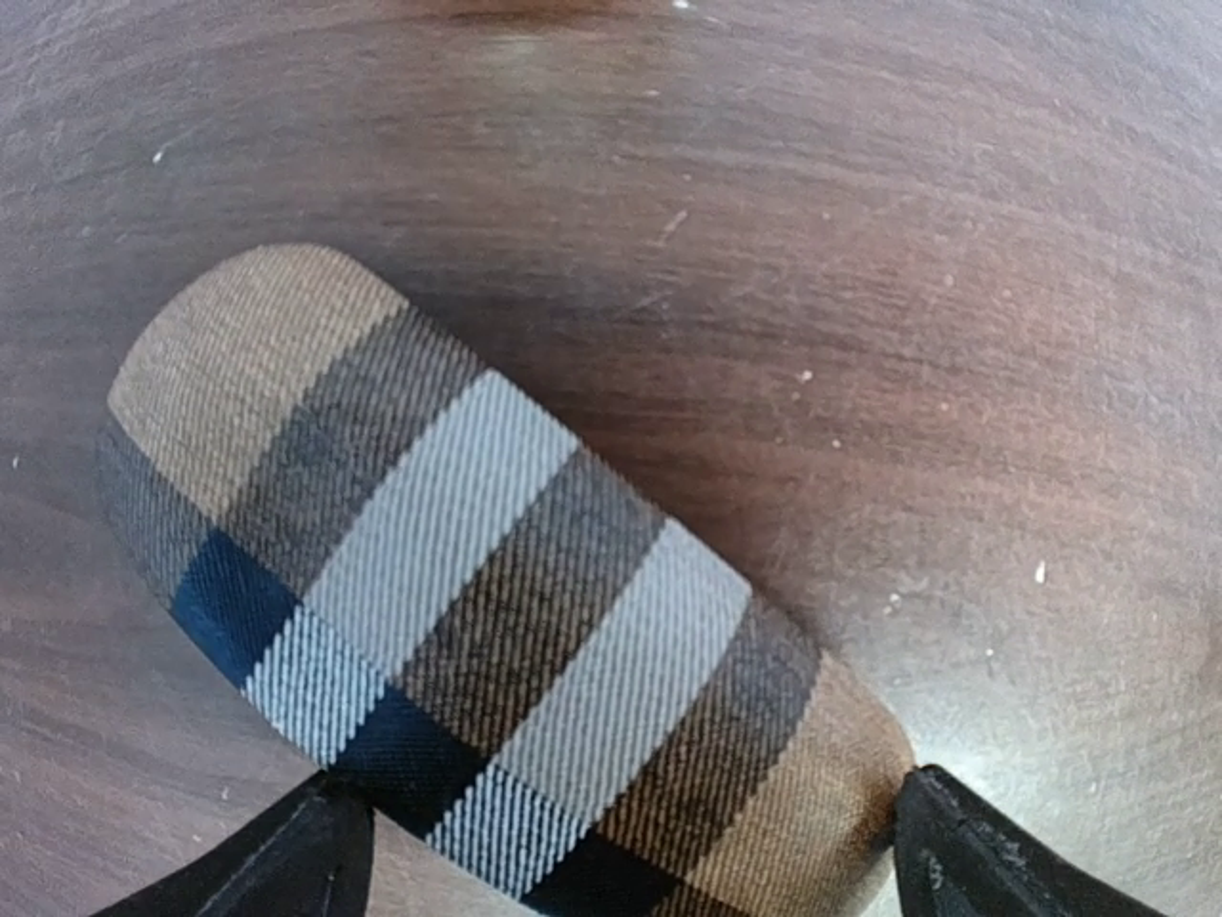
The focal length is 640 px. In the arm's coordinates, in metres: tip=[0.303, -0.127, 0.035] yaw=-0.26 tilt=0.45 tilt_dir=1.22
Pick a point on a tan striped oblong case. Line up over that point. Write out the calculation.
Tan striped oblong case: pixel (489, 639)
Going straight down, the gripper lands at: (634, 810)
Offset right in the image ≈ -0.020 m
Offset up in the image ≈ 0.031 m
Image right, in the arm's axes = (cos(yaw), sin(yaw)) = (cos(-0.26), sin(-0.26)) = (0.966, -0.257)
Image up, in the arm's axes = (-sin(yaw), cos(yaw)) = (0.257, 0.966)
Move = offset right × image right + offset up × image up = -0.020 × (0.966, -0.257) + 0.031 × (0.257, 0.966) = (-0.011, 0.035) m
Target = tip + move = (0.303, -0.127) + (-0.011, 0.035) = (0.292, -0.092) m
Distance to move = √((-0.011)² + 0.035²) = 0.037 m
Lined up already (within 0.02 m)? 0.037 ≥ 0.02, so no
